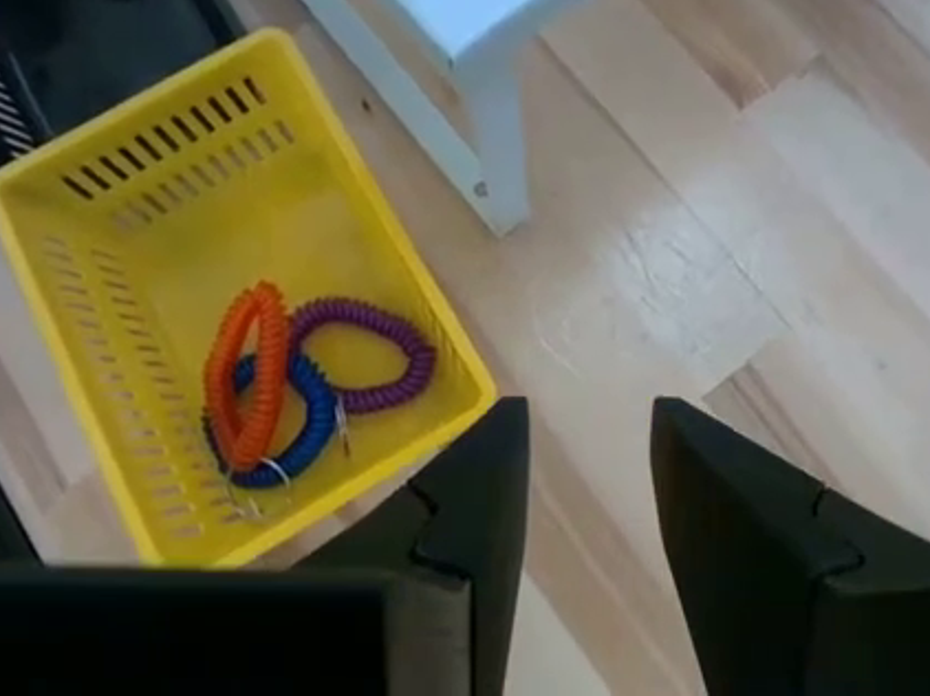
i need the depth for the orange coil located at [241, 430]
Give it in cm.

25.9

What's the end-to-end length of the orange coil located at [241, 430] (cm)?

6.2

